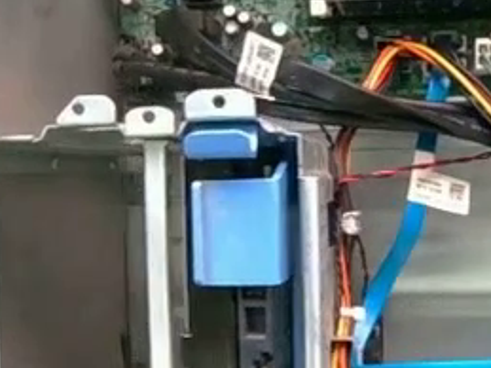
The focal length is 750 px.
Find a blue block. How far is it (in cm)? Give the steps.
Location: (239, 215)
Edge pixels: (240, 179), (240, 285)
Size in the image = 285 - 179 = 106 px
True size ≈ 2.6 cm
Distance = focal length × true size / size in the image = 750 × 2.6 / 106 = 18.4 cm
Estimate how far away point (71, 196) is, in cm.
28.6
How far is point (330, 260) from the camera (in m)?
0.239
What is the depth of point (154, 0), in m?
0.326
